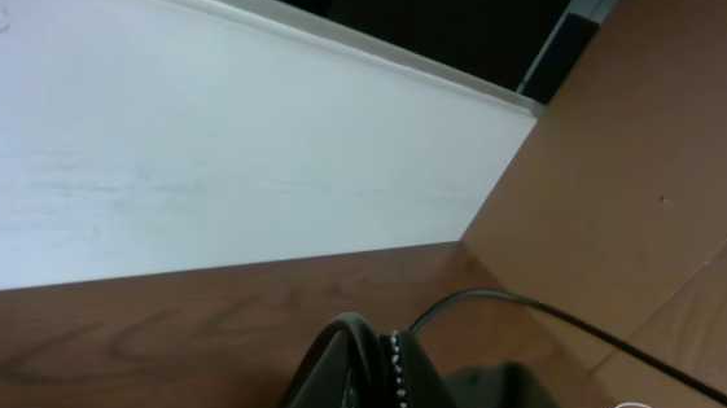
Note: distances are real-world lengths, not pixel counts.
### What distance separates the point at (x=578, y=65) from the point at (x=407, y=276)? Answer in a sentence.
The point at (x=578, y=65) and the point at (x=407, y=276) are 56.1 cm apart.

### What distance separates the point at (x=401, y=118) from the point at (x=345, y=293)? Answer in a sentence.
The point at (x=401, y=118) and the point at (x=345, y=293) are 30.7 cm apart.

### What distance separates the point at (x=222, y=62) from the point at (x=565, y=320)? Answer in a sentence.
The point at (x=222, y=62) and the point at (x=565, y=320) are 82.9 cm apart.

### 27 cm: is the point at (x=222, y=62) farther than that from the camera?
Yes.

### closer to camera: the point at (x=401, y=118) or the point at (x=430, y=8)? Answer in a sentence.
Depth-wise, of the point at (x=401, y=118) and the point at (x=430, y=8), the nearer is the point at (x=401, y=118).

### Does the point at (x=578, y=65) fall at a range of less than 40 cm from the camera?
No.

